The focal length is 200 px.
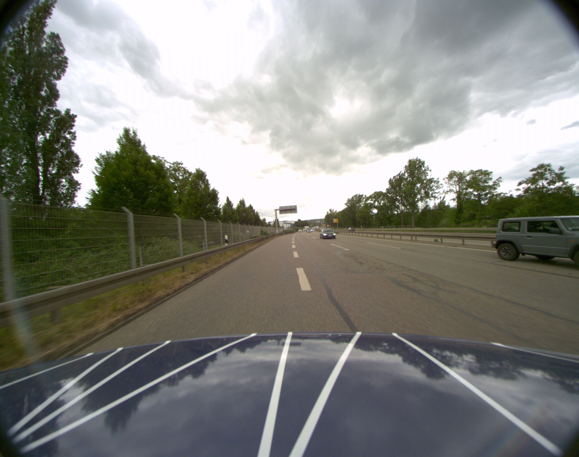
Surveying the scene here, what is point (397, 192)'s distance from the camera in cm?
6032

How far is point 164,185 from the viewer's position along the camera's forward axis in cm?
981

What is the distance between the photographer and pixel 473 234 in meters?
9.54

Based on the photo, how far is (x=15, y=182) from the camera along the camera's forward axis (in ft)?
40.8

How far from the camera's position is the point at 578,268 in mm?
6722

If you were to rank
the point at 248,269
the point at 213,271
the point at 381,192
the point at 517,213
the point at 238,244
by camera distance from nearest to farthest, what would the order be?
the point at 213,271 < the point at 248,269 < the point at 238,244 < the point at 517,213 < the point at 381,192

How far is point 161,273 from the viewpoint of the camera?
5.55 metres

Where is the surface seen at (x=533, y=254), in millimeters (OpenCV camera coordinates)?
(8785, 876, 7349)

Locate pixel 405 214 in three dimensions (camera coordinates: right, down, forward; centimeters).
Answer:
(4114, -595, 7273)

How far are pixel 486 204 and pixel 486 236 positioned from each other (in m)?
39.5

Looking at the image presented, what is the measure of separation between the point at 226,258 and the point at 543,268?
1305 cm

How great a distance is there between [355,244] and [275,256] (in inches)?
357

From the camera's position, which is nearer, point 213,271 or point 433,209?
point 213,271

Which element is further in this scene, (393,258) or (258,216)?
(258,216)

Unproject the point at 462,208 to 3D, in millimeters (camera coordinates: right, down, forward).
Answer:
(35622, -4512, 42157)

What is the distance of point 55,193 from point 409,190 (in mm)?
61957

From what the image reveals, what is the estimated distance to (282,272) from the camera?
8023mm

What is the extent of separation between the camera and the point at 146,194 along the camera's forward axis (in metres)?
9.20

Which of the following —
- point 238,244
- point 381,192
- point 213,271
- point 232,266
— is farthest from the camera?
point 381,192

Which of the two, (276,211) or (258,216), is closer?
(258,216)

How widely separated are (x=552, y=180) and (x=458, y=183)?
14.6 meters

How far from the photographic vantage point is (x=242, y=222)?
3236cm

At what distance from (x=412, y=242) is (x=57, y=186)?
31.8 m
